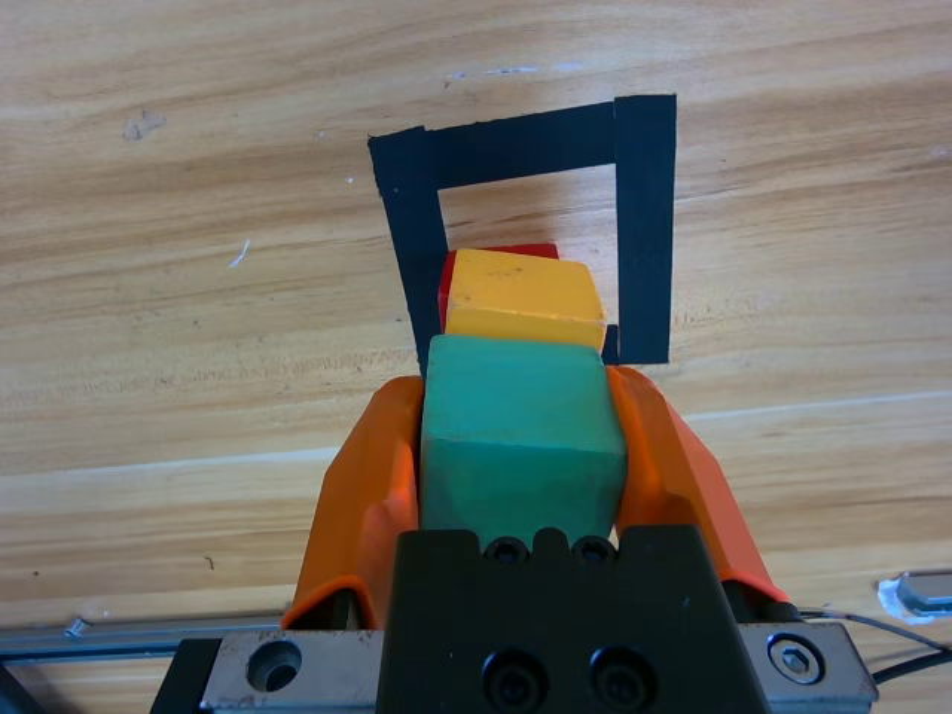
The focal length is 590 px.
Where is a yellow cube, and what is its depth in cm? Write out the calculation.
Pixel: (507, 296)
Opposite edges: (449, 290), (603, 307)
Apparent size = √((603 − 449)² + (307 − 290)²) = 155 px
True size ≈ 3.8 cm
Distance = focal length × true size ÷ apparent size = 590 × 3.8 ÷ 155 = 14.5 cm
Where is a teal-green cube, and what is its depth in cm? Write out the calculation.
Pixel: (521, 439)
Opposite edges: (421, 441), (624, 441)
Apparent size = 624 − 421 = 203 px
True size ≈ 4.0 cm
Distance = focal length × true size ÷ apparent size = 590 × 4.0 ÷ 203 = 11.6 cm
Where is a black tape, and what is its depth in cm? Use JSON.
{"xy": [626, 133], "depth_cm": 19.4}
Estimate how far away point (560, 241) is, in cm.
21.5
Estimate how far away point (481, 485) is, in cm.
11.7
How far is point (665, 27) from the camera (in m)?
0.178
